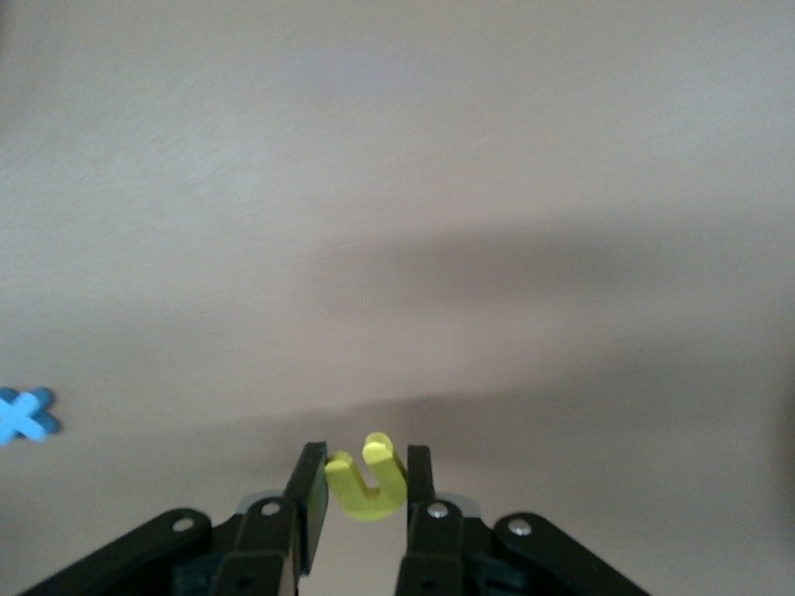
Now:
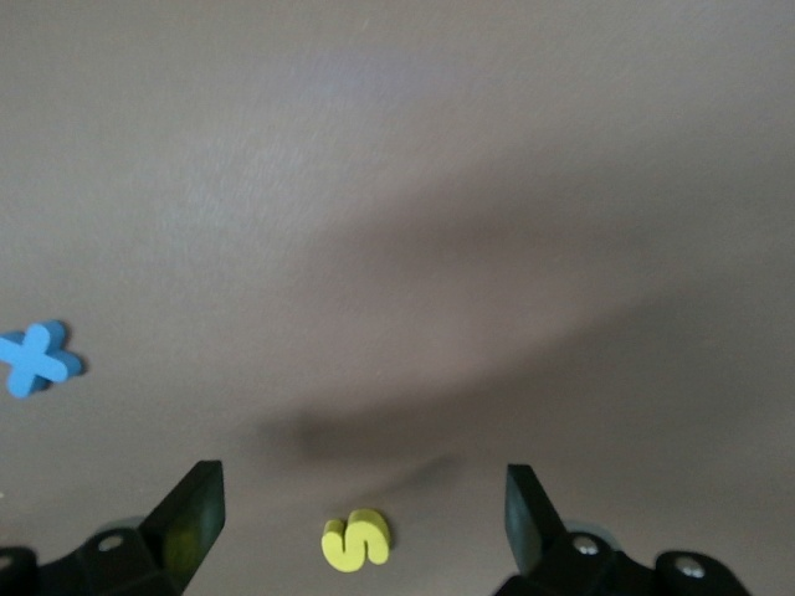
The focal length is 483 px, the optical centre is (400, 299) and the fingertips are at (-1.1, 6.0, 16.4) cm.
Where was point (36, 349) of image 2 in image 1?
[23, 411]
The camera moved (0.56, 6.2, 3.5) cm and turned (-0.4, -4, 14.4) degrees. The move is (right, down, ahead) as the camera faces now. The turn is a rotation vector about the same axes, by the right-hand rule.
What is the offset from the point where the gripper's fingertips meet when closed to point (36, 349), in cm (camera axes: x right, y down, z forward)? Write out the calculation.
Match in image 1: (23, 411)
Lens distortion: small
With the camera's turn undone = (23, 411) rotated by (0.4, 4, -14.4) degrees = (111, 484)
Parallax in y = 484 - 349 = 135 px
Pixels from centre = 484 - 299 = 185 px
Depth = (focal length × move down - pixels from centre × move ahead) / parallax = (483 × 6.2 - 185 × 3.5) / 135 = (2994.6 - 647.5) / 135 = 2347.1 / 135 = 17.4 cm
Right of the camera ≈ -13.3 cm
Down from the camera ≈ 1.8 cm
From the fingertips = (right, down, depth) - fingertips = (-13.3, 1.8, 17.4) - (-1.1, 6.0, 16.4) = (-12.2, -4.2, 1.0) cm
Between the fingers? no
